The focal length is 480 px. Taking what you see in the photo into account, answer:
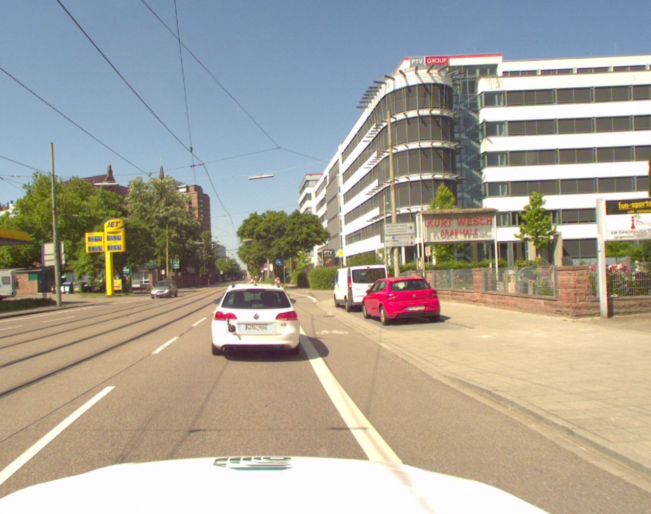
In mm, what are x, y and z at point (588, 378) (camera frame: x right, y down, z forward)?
(3188, 1526, 6559)

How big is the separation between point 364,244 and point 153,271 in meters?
30.9

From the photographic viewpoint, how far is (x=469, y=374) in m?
7.20

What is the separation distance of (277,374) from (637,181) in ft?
41.1

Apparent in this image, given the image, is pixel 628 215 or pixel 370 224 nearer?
pixel 628 215

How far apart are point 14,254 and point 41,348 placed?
61171mm

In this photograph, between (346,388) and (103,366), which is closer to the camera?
(346,388)

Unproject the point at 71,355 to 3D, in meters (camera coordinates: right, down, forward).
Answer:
(-5.29, 2.01, 9.00)

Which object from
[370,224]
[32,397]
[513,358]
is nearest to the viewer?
[32,397]

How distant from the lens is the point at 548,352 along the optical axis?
8645 mm

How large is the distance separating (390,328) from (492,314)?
137 inches

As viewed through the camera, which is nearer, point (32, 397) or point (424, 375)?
point (32, 397)

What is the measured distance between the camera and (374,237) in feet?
187

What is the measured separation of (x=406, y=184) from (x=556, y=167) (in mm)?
16486

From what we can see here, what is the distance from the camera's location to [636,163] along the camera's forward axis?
593 inches

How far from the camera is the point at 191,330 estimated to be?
13515 millimetres

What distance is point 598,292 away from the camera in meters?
14.4

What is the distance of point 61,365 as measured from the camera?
8.05m

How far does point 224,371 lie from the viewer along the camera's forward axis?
25.1ft

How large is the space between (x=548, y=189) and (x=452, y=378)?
5170 cm

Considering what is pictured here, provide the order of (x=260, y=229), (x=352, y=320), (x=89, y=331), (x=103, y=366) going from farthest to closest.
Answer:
1. (x=260, y=229)
2. (x=352, y=320)
3. (x=89, y=331)
4. (x=103, y=366)

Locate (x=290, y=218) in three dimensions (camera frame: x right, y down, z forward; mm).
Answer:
(-4458, -4215, 53996)

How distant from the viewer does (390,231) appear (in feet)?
105
